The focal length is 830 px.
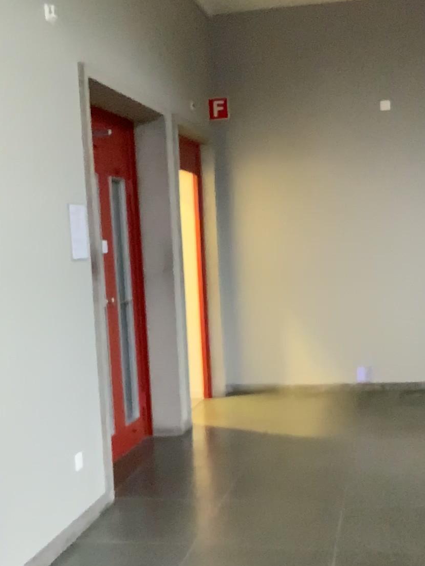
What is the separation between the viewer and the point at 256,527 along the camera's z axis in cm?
413

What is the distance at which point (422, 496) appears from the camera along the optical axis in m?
4.47

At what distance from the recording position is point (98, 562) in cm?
377

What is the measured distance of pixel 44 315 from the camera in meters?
4.08

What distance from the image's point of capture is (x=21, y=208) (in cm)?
381

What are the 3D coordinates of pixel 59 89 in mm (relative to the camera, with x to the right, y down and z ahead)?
(-790, -1004, 4349)

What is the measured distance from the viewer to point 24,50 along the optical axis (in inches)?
154

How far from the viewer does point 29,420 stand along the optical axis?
3.84m

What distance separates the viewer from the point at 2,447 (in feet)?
11.5

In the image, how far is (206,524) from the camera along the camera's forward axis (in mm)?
4225
